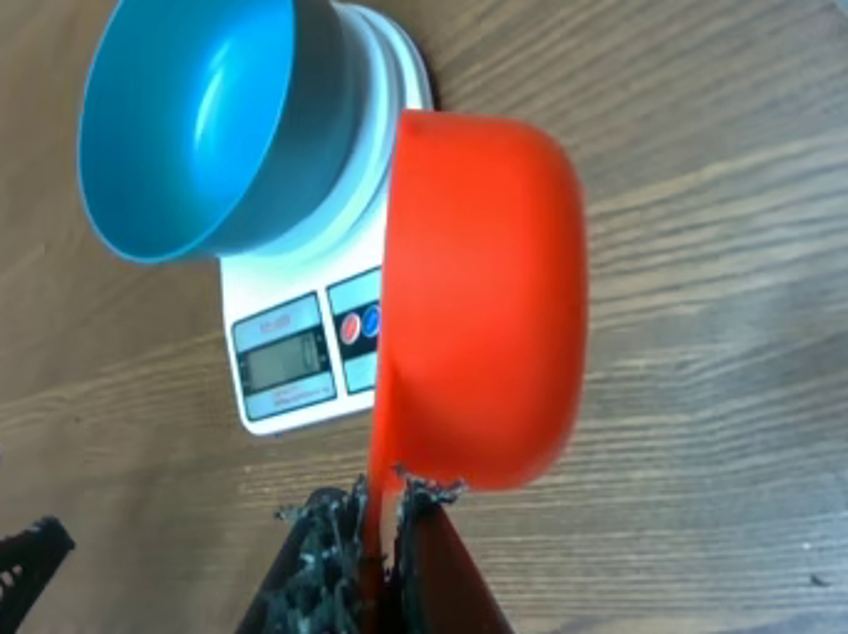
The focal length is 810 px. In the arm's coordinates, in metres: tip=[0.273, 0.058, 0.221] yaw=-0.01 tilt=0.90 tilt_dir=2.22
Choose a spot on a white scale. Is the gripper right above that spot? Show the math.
White scale: pixel (298, 288)
Spot straight below the gripper: (814, 469)
Gap right in the picture ≈ -0.231 m
Gap up in the picture ≈ 0.084 m
Picture right, in the arm's axes = (cos(yaw), sin(yaw)) = (cos(-0.01), sin(-0.01)) = (1.000, -0.010)
Picture up, in the arm's axes = (-sin(yaw), cos(yaw)) = (0.010, 1.000)
Move = gap right × picture right + gap up × picture up = -0.231 × (1.000, -0.010) + 0.084 × (0.010, 1.000) = (-0.230, 0.086) m
New position = tip + move = (0.273, 0.058) + (-0.230, 0.086) = (0.043, 0.144) m
Distance to move = √((-0.230)² + 0.086²) = 0.246 m
Lined up (within 0.02 m)? 0.246 ≥ 0.02, so no
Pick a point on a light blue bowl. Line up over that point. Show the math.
Light blue bowl: pixel (216, 132)
Spot straight below the gripper: (814, 469)
Gap right in the picture ≈ -0.280 m
Gap up in the picture ≈ 0.174 m
Picture right, in the arm's axes = (cos(yaw), sin(yaw)) = (cos(-0.01), sin(-0.01)) = (1.000, -0.010)
Picture up, in the arm's axes = (-sin(yaw), cos(yaw)) = (0.010, 1.000)
Move = gap right × picture right + gap up × picture up = -0.280 × (1.000, -0.010) + 0.174 × (0.010, 1.000) = (-0.278, 0.177) m
New position = tip + move = (0.273, 0.058) + (-0.278, 0.177) = (-0.005, 0.235) m
Distance to move = √((-0.278)² + 0.177²) = 0.330 m
Lined up already (within 0.02 m)? 0.330 ≥ 0.02, so no
